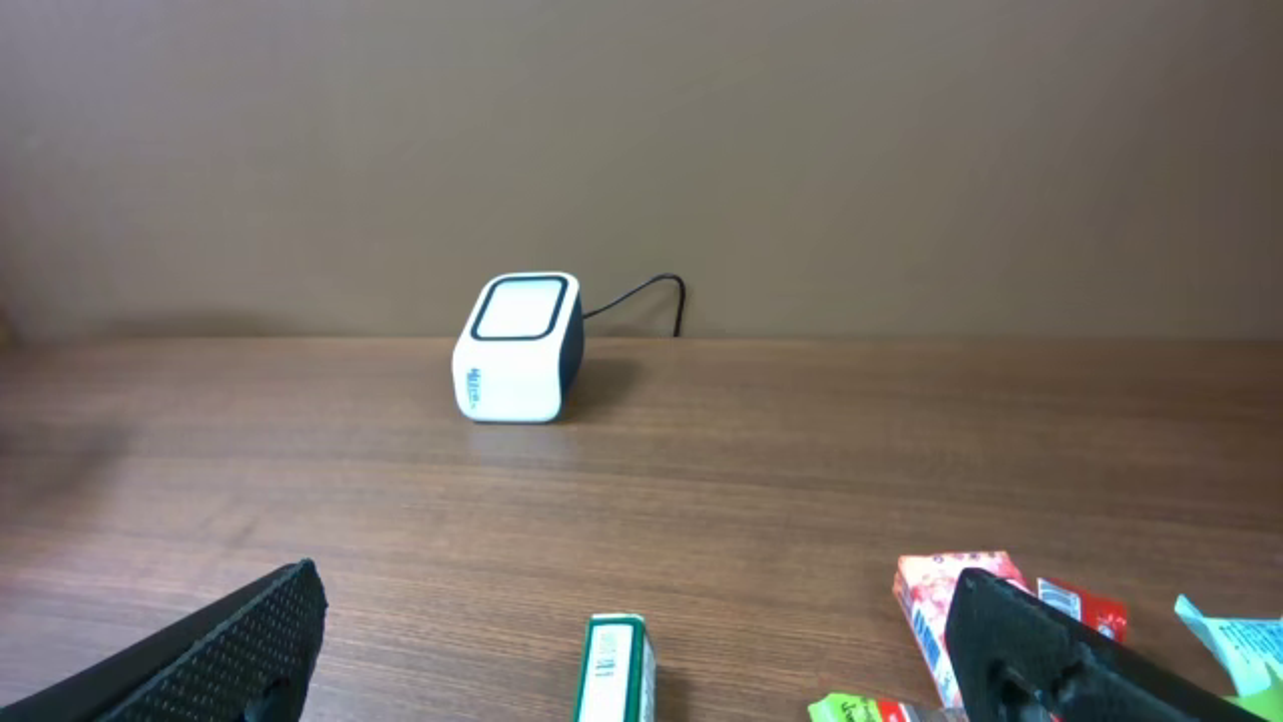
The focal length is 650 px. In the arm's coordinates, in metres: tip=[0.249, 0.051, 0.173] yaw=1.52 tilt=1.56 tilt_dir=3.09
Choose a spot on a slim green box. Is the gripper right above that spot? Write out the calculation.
Slim green box: pixel (616, 670)
Spot straight below the gripper: below the image
Gap right in the image ≈ -0.022 m
Gap up in the image ≈ 0.114 m
Image right, in the arm's axes = (cos(yaw), sin(yaw)) = (cos(1.52), sin(1.52)) = (0.051, 0.999)
Image up, in the arm's axes = (-sin(yaw), cos(yaw)) = (-0.999, 0.051)
Move = gap right * image right + gap up * image up = -0.022 * (0.051, 0.999) + 0.114 * (-0.999, 0.051) = (-0.115, -0.016) m
New position = tip + move = (0.249, 0.051) + (-0.115, -0.016) = (0.134, 0.035) m
Distance to move = sqrt((-0.115)^2 + (-0.016)^2) = 0.116 m
Lined up (within 0.02 m)? 0.116 >= 0.02, so no
